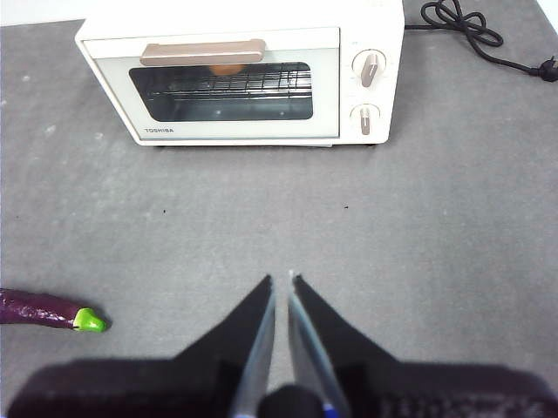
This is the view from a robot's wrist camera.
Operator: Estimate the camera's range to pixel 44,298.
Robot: 450 mm
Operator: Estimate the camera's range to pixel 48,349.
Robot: 444 mm
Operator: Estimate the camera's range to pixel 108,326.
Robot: 454 mm
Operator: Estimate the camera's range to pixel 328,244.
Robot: 488 mm
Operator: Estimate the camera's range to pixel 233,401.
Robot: 65 mm
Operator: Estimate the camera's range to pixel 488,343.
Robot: 407 mm
